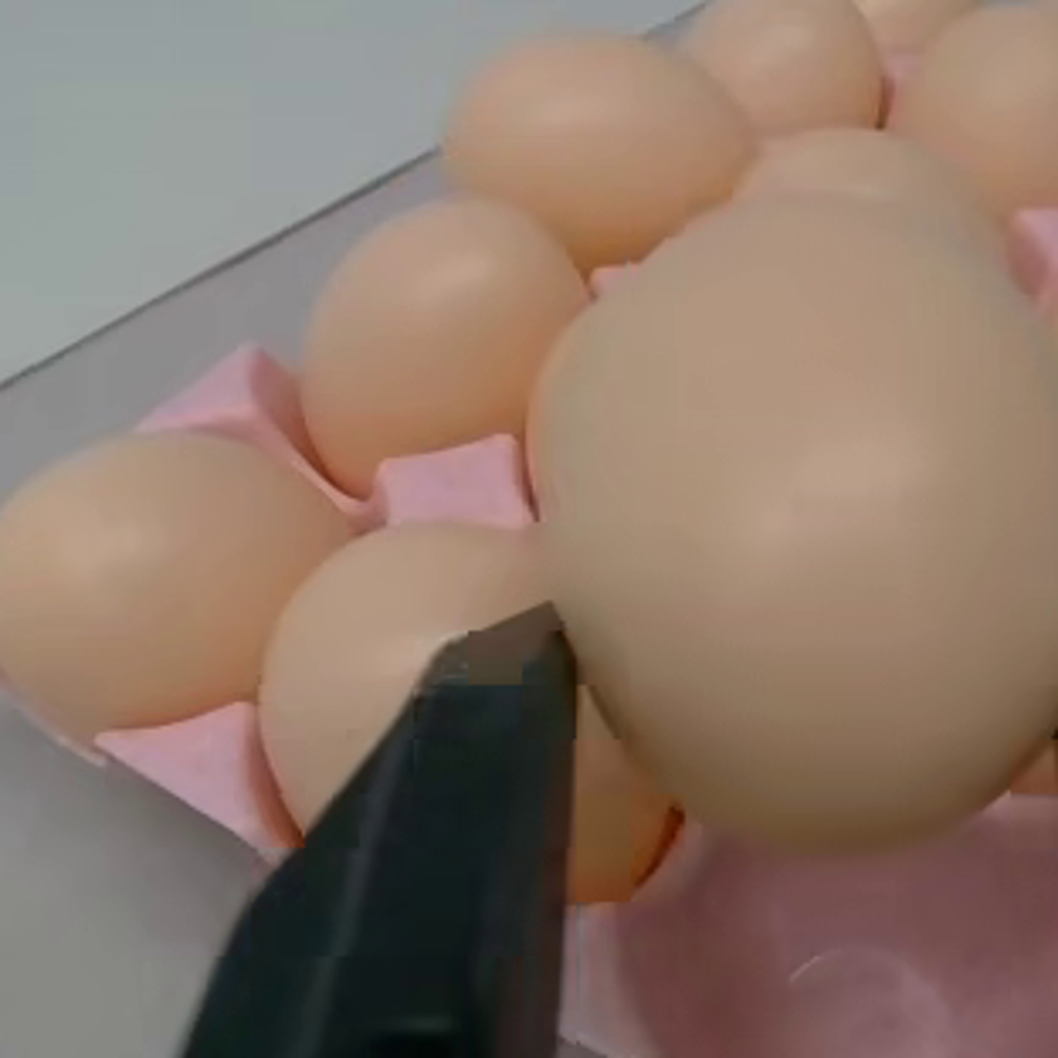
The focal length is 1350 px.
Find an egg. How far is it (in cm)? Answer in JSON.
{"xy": [137, 567], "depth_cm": 13.8}
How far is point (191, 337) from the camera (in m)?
0.24
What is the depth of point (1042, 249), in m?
0.19
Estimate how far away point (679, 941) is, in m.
0.13
